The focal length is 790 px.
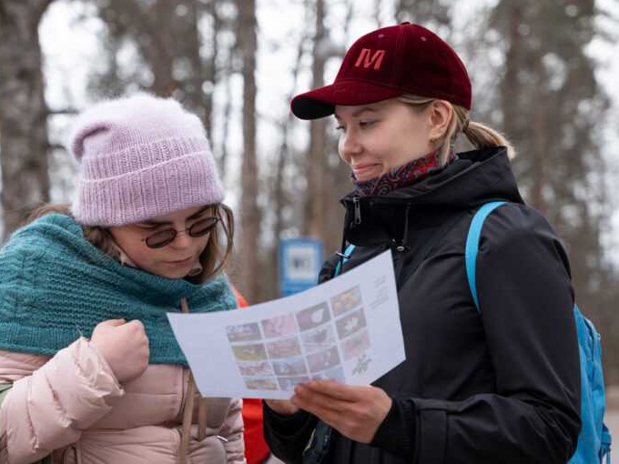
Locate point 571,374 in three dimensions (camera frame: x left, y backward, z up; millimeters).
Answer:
(-590, -1777, -321)

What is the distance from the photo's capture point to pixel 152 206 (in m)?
2.20

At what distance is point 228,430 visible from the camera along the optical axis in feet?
8.22

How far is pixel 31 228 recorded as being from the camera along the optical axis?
2209 millimetres

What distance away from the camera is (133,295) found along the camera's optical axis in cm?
227

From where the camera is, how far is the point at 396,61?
204 centimetres

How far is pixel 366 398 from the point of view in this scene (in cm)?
166

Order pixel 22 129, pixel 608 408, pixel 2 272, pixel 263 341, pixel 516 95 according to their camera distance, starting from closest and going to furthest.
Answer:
pixel 263 341 < pixel 2 272 < pixel 22 129 < pixel 516 95 < pixel 608 408

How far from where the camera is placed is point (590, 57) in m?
22.7

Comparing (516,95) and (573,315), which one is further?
(516,95)

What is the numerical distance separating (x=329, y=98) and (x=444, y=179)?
0.38 metres

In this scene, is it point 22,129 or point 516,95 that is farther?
point 516,95

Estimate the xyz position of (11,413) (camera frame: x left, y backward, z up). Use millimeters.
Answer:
(728, -1915, -444)

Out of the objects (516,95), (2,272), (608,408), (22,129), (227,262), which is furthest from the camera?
(608,408)

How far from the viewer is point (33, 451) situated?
1.93 meters

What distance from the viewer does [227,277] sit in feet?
8.69

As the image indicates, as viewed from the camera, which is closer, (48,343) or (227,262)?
(48,343)

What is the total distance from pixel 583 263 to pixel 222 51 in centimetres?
1526

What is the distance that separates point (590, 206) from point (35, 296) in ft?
107

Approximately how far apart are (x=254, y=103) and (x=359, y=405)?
13050 mm

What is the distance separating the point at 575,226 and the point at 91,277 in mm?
28685

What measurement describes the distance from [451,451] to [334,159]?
24.0m

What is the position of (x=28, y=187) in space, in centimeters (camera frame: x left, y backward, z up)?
(241, -675, 38)
